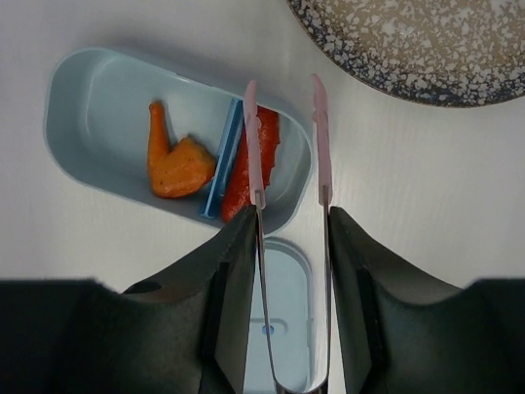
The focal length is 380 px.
How far must you still advance to be level with the speckled plate near column 469, row 34? -> 15.7 centimeters ahead.
Can you tell me the distance from the gripper's fingers to the red sausage near column 238, row 191? -> 13.8 centimeters.
With respect to the gripper, is the speckled plate near column 469, row 34 located on the left or on the right? -> For the speckled plate near column 469, row 34, it's right.
